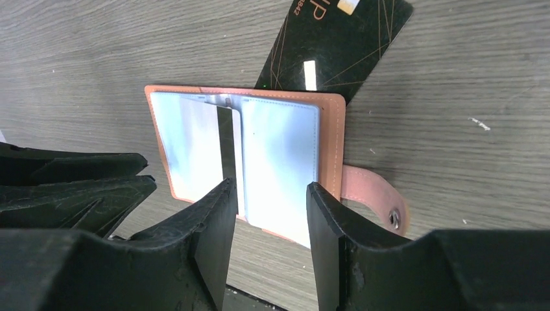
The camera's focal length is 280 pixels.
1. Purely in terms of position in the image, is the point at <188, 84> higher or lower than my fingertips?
Higher.
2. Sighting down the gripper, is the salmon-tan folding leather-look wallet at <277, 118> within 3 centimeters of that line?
Yes.
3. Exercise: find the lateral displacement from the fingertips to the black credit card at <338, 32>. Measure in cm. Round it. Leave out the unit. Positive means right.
3
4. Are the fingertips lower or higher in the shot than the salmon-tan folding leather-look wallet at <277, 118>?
Lower.
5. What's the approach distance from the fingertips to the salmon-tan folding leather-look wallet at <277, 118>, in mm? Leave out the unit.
41
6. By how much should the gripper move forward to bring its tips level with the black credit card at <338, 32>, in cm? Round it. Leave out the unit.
5
